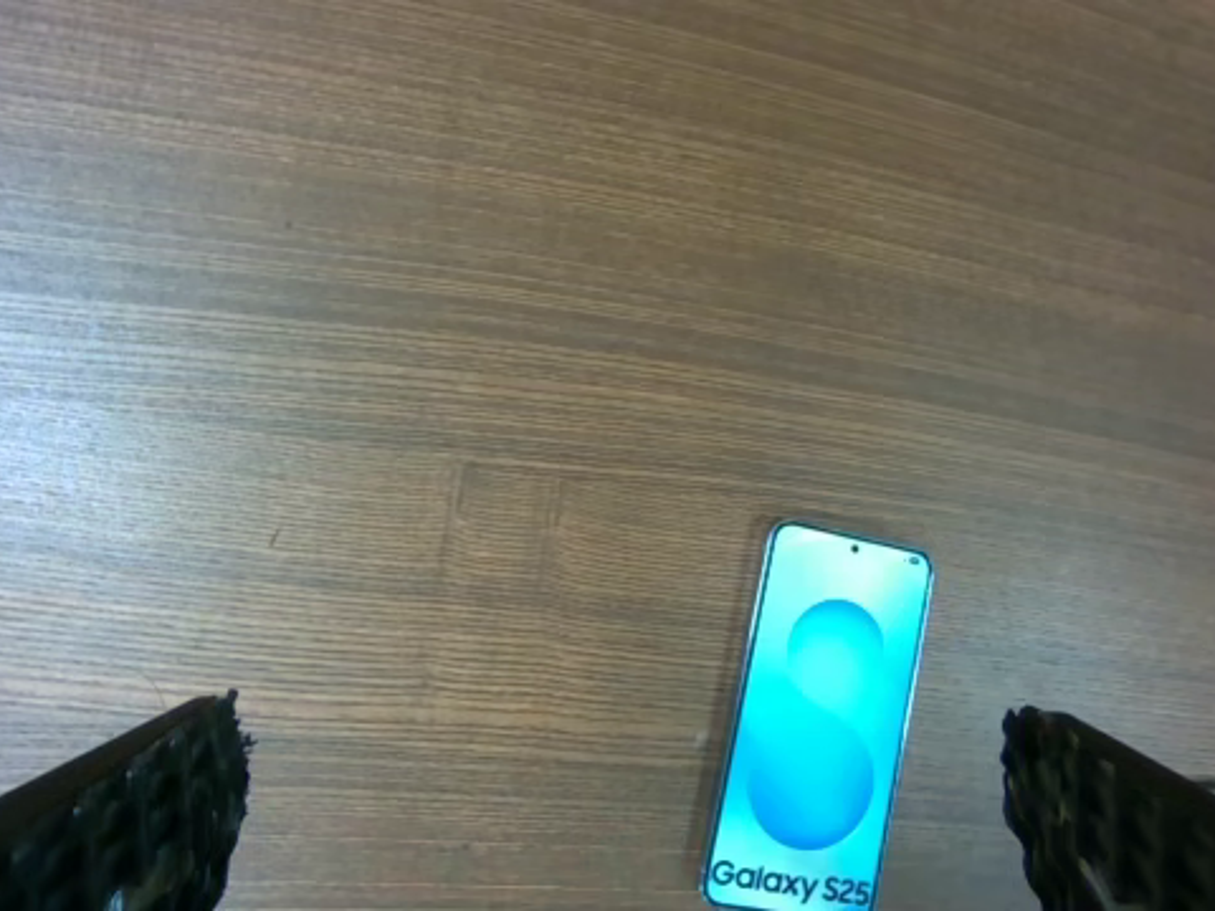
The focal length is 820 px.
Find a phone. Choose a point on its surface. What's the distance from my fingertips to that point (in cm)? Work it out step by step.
Where the fingertips would meet: at (633, 748), depth ≈ 9.5 cm
Phone: at (846, 585), depth ≈ 32.1 cm
Ahead = object depth - fingertip depth = 32.1 - 9.5 = 22.6 cm
Right of the fingertips ≈ 8.1 cm
Down from the fingertips ≈ 1.6 cm
Straight-line distance = sqrt(ahead^2 + right^2 + down^2) = sqrt(22.6^2 + 8.1^2 + 1.6^2) = 24.1 cm
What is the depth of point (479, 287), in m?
0.310
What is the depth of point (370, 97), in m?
0.307
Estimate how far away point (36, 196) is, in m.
0.280
